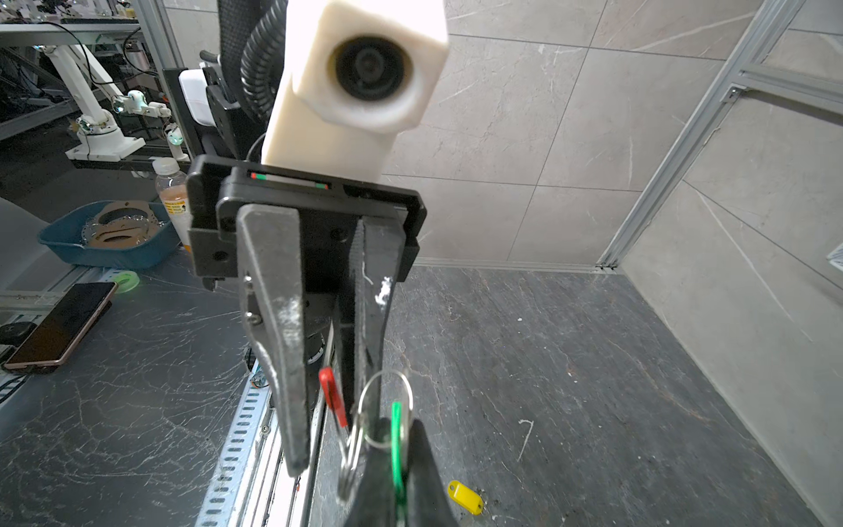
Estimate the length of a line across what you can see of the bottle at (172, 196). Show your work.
Real span ≈ 15.5 cm
Endpoints: (167, 158), (178, 235)
Span in pixels = sqrt((178 - 167)^2 + (235 - 158)^2) = 78 px
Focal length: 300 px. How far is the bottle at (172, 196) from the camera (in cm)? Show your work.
Distance = focal length * real span / span in pixels = 300 * 15.5 / 78 = 59.6 cm
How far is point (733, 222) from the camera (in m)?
0.563
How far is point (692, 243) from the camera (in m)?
0.635
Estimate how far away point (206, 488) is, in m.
0.387
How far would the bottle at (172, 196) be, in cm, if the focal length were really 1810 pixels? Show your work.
Distance = focal length * real span / span in pixels = 1810 * 15.5 / 78 = 359.7 cm
